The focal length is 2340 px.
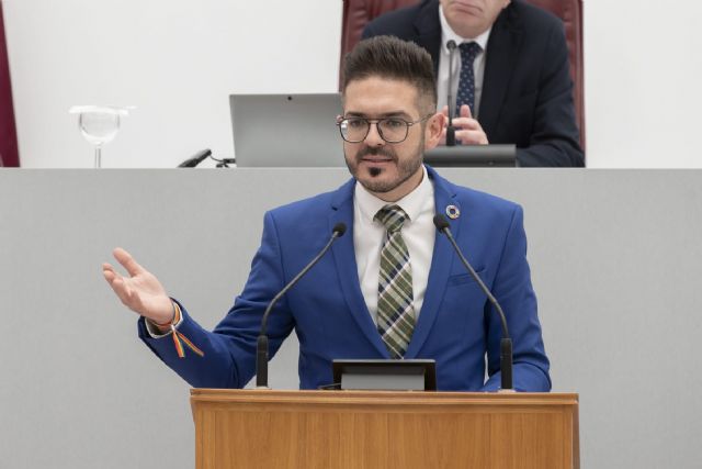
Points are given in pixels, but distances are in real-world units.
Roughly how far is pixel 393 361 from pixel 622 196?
6.87ft

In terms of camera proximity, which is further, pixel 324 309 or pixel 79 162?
pixel 79 162

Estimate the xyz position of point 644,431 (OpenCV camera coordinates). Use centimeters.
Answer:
(69, 46, 548)

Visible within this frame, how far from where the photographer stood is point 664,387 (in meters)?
5.47

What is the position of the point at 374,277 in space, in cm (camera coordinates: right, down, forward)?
(5, 8, 455)

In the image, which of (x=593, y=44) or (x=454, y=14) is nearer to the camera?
(x=454, y=14)

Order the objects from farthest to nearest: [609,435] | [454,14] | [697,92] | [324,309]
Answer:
[697,92], [454,14], [609,435], [324,309]

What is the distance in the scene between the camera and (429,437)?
3.27 m

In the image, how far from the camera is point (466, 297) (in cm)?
448

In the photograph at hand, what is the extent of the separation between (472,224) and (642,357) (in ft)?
3.41

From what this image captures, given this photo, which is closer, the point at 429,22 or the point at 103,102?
the point at 429,22

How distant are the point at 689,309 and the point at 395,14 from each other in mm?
2365

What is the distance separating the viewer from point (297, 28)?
9.68 metres

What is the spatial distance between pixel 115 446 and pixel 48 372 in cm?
24

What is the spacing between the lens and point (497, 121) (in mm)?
7160

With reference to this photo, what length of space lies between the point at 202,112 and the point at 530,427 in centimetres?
657

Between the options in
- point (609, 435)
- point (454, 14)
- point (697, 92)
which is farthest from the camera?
point (697, 92)

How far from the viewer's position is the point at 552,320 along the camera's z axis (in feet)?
18.2

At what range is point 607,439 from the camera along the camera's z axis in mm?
5488

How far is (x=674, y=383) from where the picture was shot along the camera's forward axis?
17.9ft

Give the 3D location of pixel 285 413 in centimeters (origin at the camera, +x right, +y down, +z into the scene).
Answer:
(-9, 25, 329)

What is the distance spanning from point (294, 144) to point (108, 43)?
3.95 meters

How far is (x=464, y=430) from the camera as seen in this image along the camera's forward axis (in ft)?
10.7
